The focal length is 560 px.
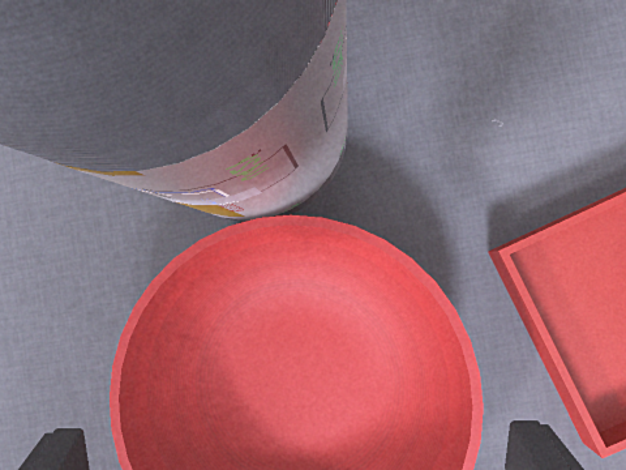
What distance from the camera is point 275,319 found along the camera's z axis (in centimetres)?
19.7

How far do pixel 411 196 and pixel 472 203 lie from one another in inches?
0.84

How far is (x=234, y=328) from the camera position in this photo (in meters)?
0.20

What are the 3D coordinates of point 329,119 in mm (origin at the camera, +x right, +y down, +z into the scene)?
(4, -26, 126)

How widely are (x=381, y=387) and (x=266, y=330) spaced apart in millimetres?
44

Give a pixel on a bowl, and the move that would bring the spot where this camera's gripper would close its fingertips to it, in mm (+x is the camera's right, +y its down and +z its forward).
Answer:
(295, 358), offset (-3, -5, 70)

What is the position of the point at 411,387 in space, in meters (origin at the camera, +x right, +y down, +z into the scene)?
(0.033, 0.051, 0.188)

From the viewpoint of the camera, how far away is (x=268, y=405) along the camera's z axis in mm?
196

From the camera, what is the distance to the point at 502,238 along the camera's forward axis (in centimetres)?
19.7

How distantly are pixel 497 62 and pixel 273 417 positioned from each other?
0.483 feet

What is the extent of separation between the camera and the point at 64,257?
0.678 feet

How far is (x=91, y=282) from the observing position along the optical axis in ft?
0.68

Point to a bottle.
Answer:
(138, 90)

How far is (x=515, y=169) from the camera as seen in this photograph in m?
0.20

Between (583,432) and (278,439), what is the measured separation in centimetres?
10.1

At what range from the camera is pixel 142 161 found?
7.8 centimetres

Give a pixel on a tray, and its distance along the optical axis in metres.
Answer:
[617,308], 0.190 metres
